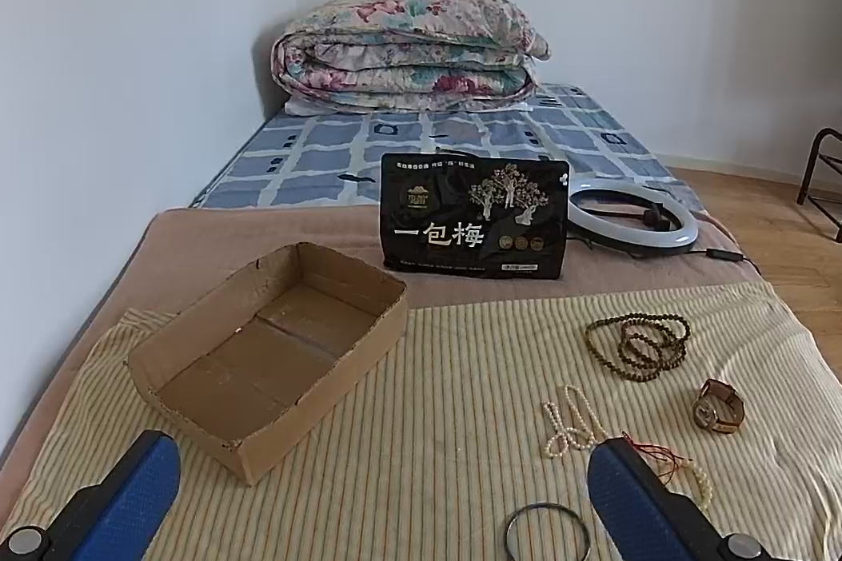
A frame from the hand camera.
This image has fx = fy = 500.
**Question:** depth of the brown-strap watch
**Answer:** Close to 417 millimetres.

**Question:** Give me the longest visible dimension of the black snack bag.
**Answer:** It comes to about 235 millimetres.

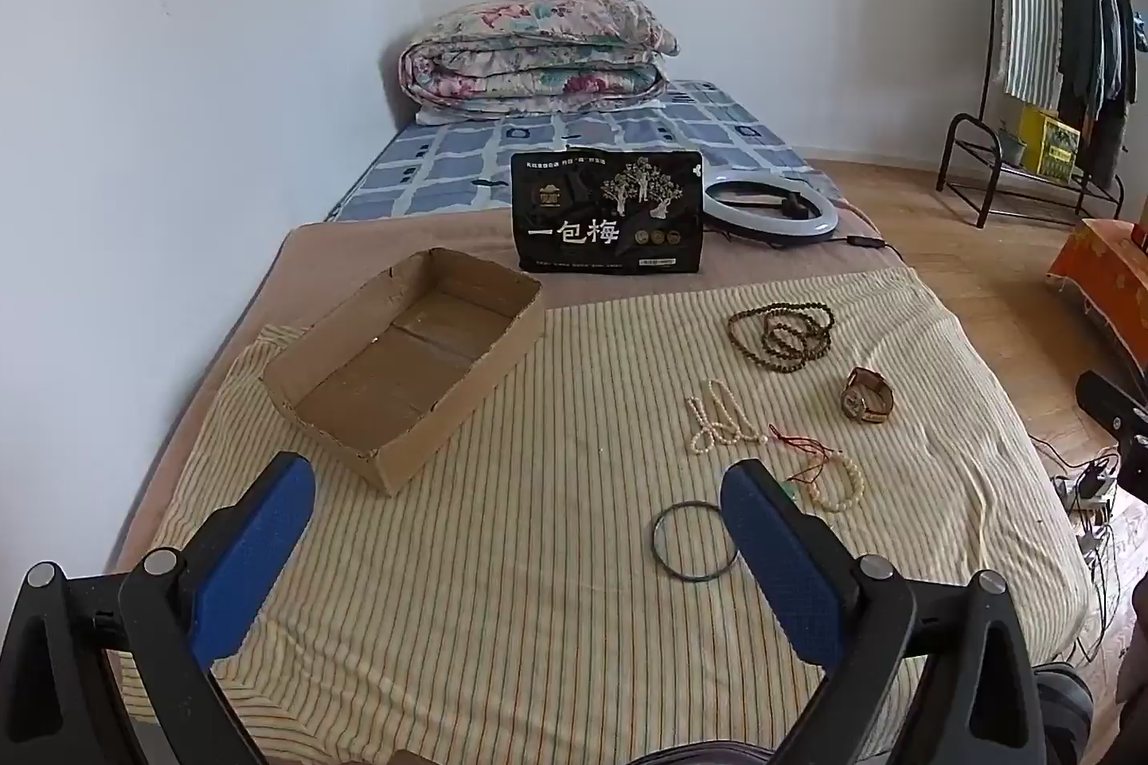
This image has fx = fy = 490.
**Question:** depth of the striped cloth seen at (491, 617)
**Answer:** Close to 303 millimetres.

